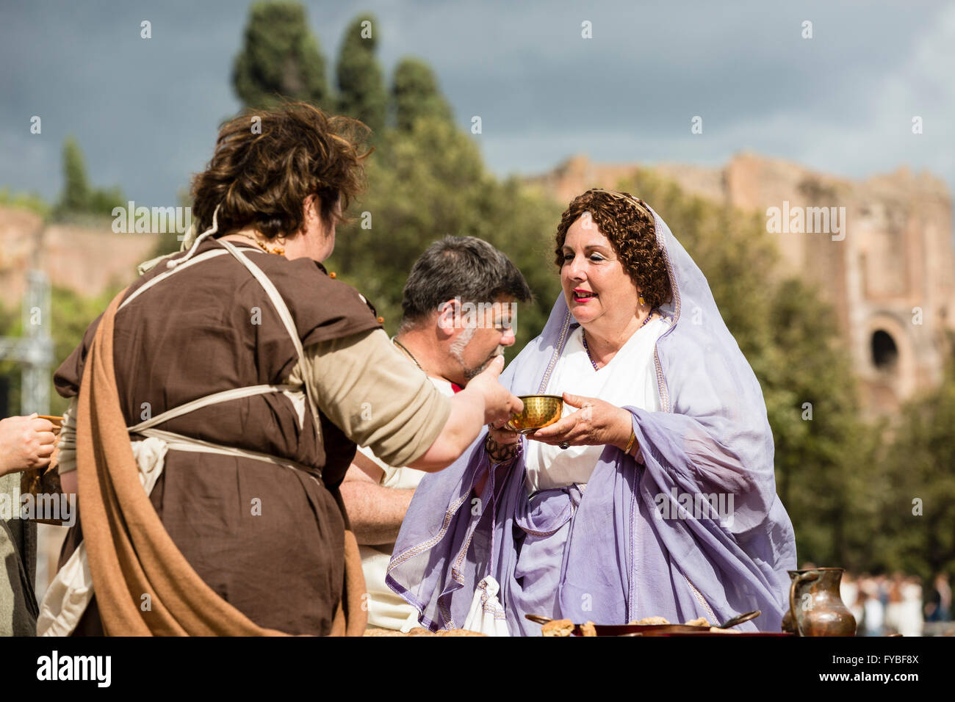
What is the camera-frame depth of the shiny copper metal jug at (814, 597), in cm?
304.1
